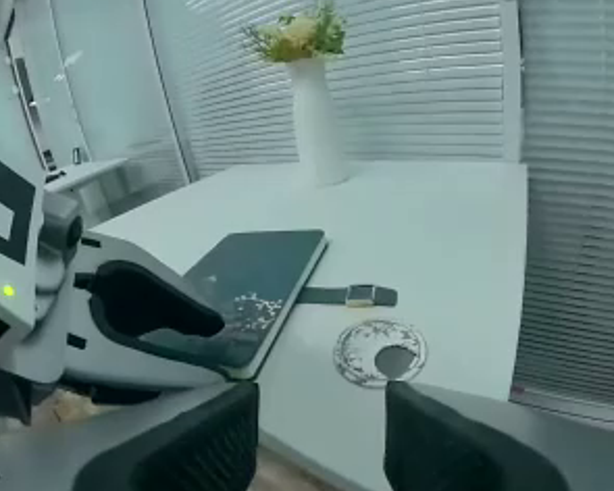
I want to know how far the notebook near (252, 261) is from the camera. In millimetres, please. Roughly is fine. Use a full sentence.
The image puts the notebook near (252, 261) at a depth of 341 millimetres.

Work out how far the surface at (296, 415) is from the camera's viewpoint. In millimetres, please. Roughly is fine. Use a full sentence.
The estimated depth of the surface at (296, 415) from the camera is 184 millimetres.

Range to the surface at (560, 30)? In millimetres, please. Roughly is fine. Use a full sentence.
The distance from the camera to the surface at (560, 30) is 362 millimetres.

